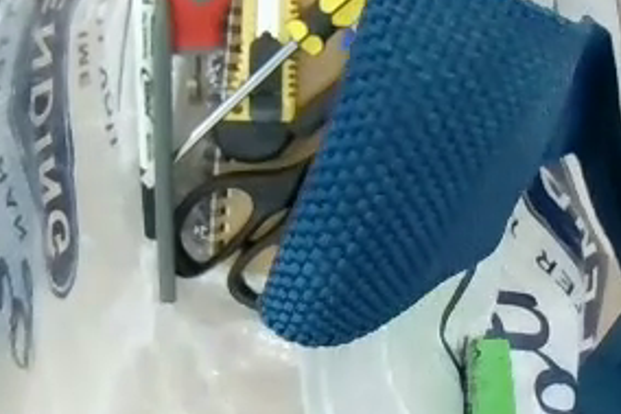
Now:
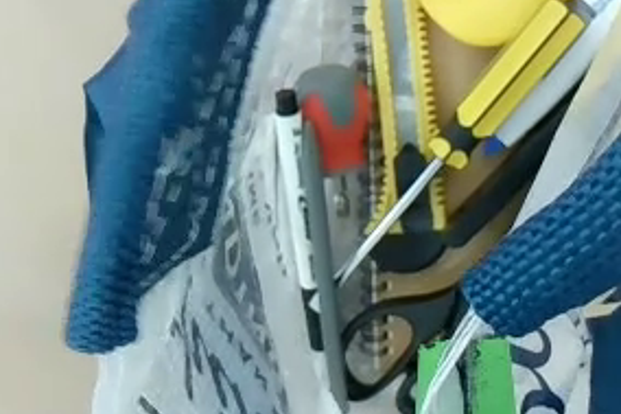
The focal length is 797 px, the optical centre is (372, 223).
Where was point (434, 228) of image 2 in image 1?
[282, 120]
